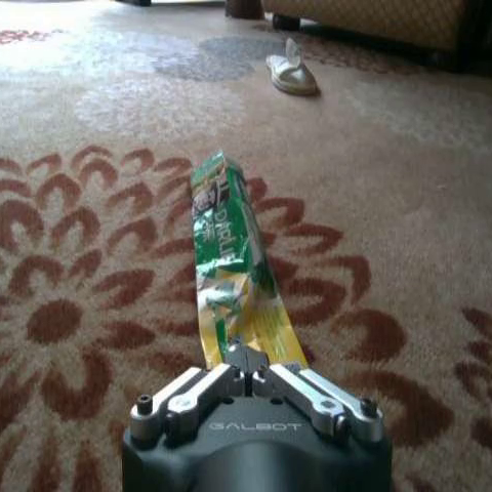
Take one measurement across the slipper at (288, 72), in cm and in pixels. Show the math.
True span ≈ 7.9 cm
Endpoints: (272, 80), (304, 65)
Span in pixels = √((304 − 272)² + (80 − 65)²) = 35 px
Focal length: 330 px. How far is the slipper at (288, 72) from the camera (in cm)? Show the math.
Distance = focal length × true span ÷ span in pixels = 330 × 7.9 ÷ 35 = 74.5 cm
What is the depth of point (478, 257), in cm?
35.1
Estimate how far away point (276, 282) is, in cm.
30.7
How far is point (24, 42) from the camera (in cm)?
102.0
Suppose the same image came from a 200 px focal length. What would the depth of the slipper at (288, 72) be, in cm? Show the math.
Distance = focal length × true span ÷ span in pixels = 200 × 7.9 ÷ 35 = 45.1 cm
